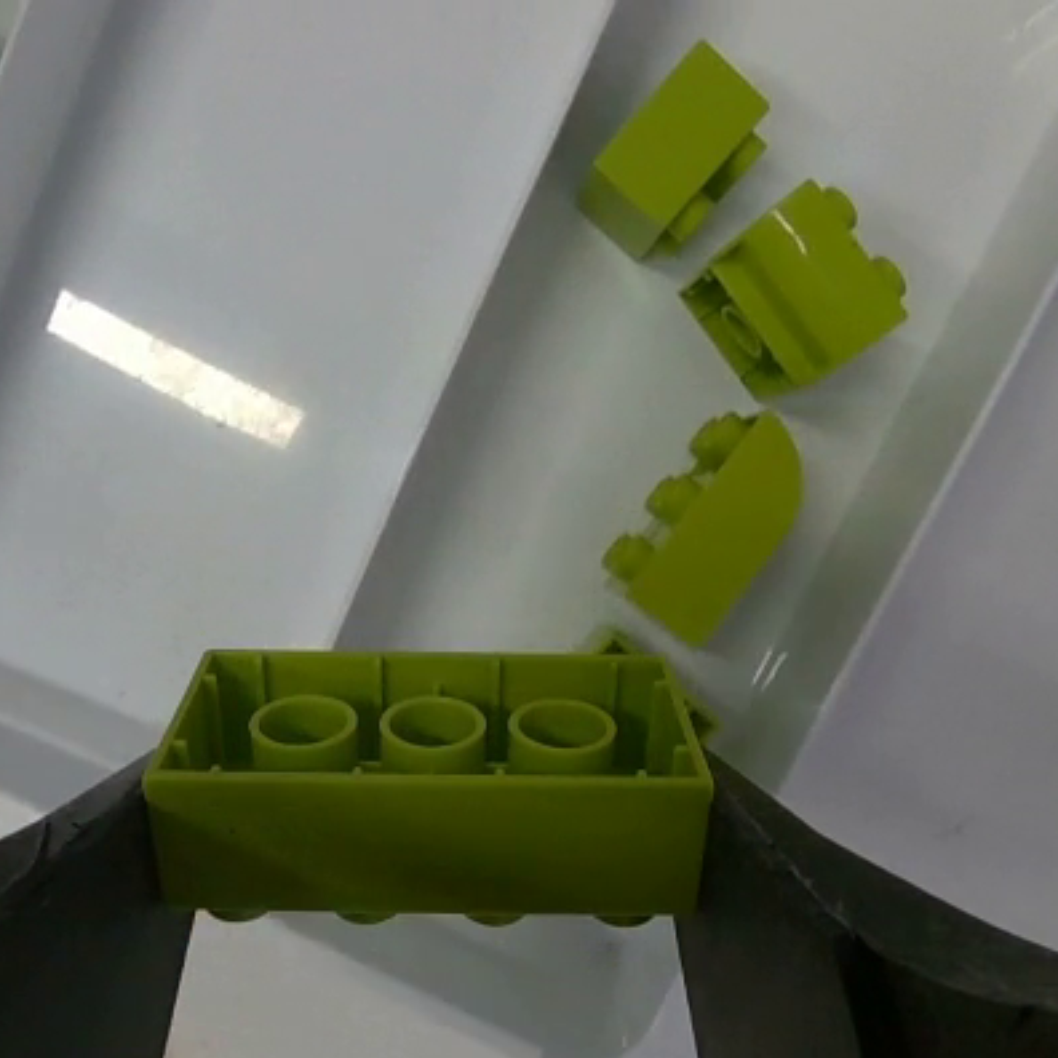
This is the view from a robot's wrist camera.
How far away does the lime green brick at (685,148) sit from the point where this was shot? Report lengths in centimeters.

~20.5 cm

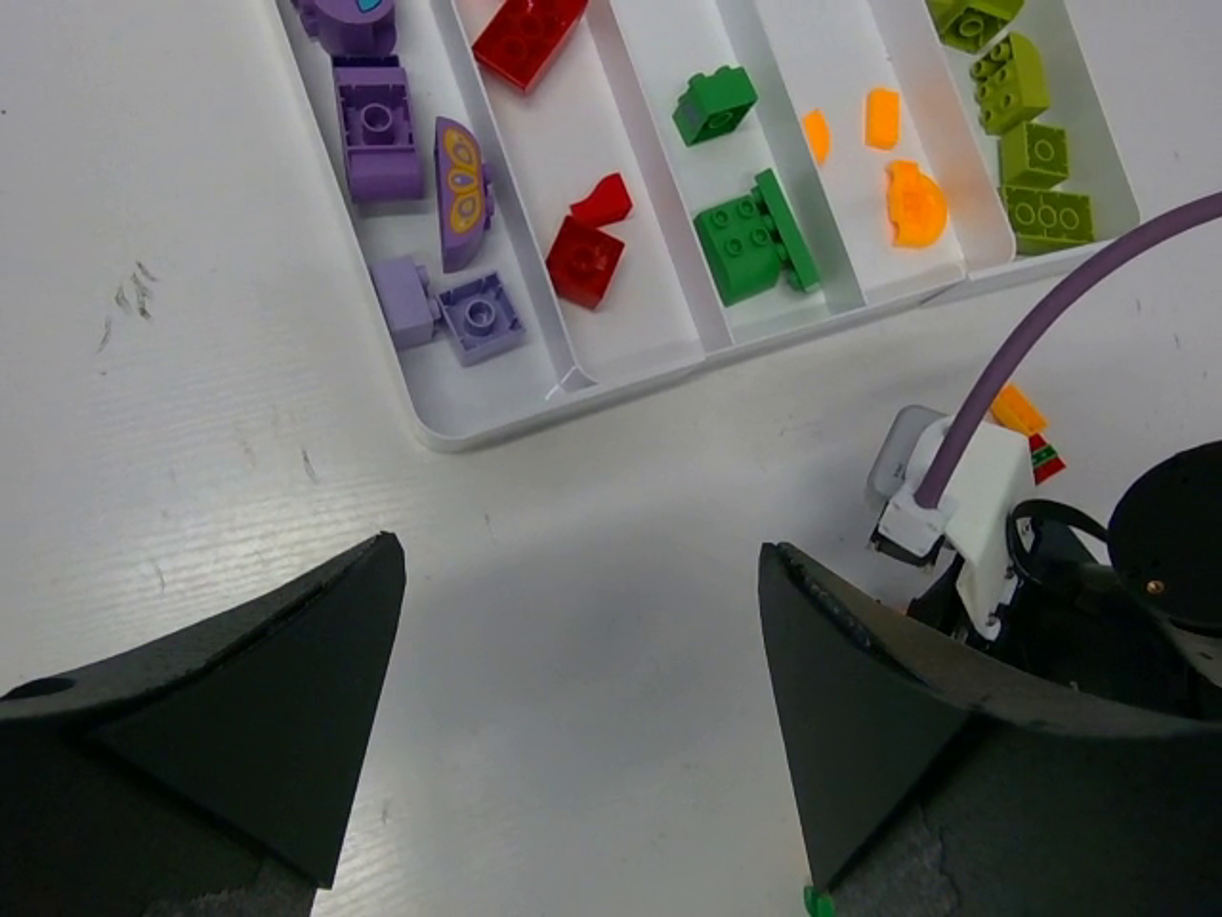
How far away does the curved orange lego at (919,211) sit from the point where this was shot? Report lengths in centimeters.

~43.0 cm

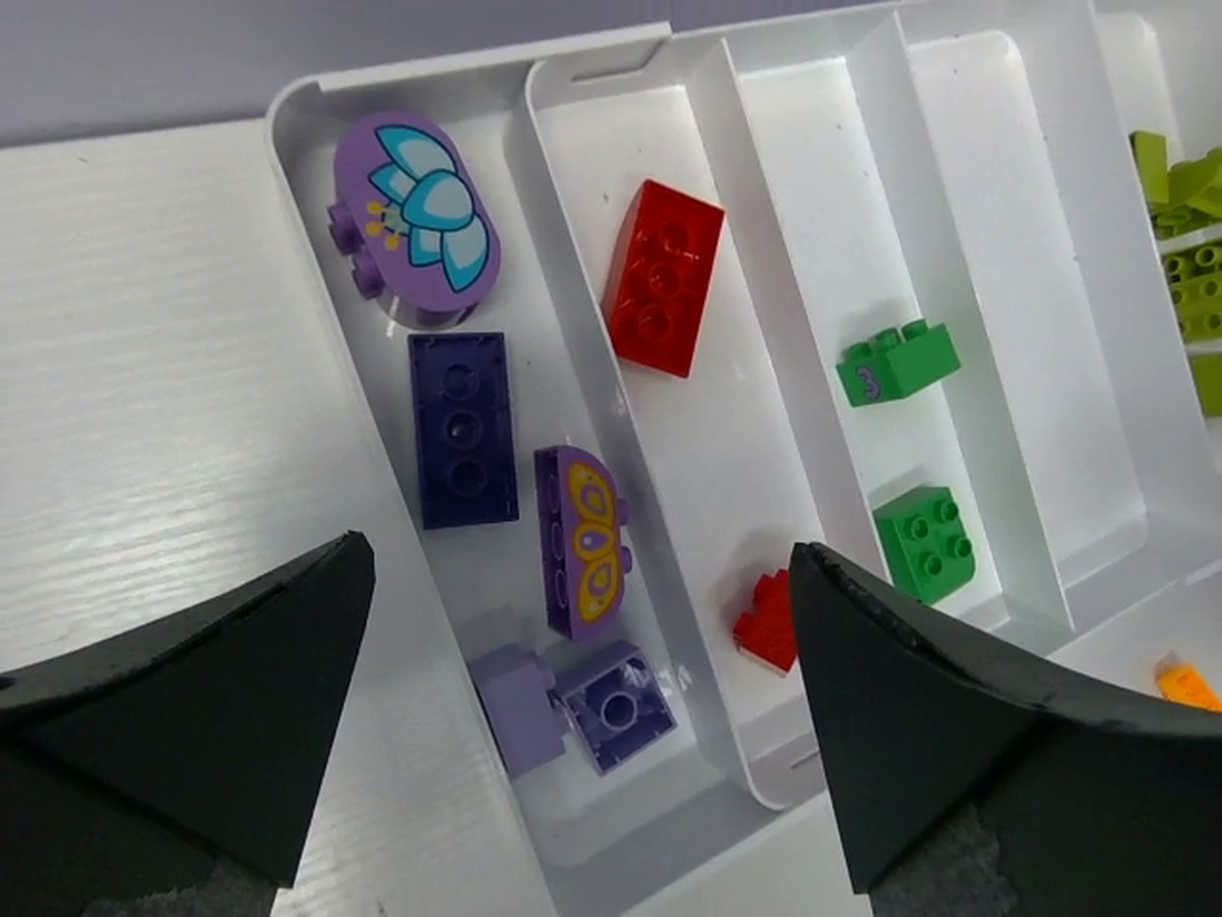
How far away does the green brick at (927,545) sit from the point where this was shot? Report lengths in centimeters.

~29.9 cm

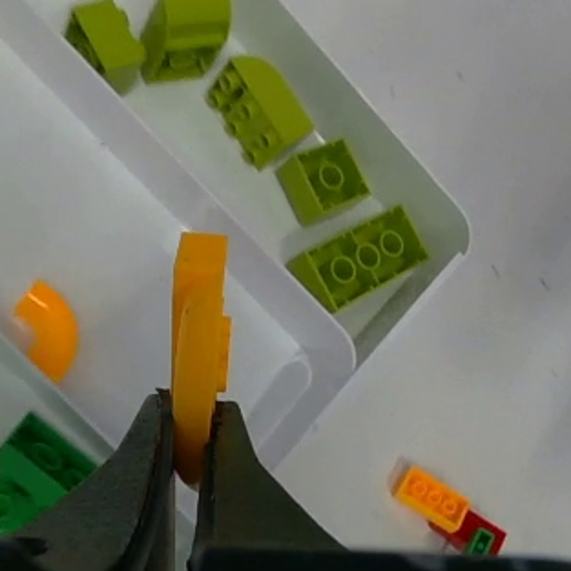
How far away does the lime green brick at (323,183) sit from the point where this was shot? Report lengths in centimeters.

~33.9 cm

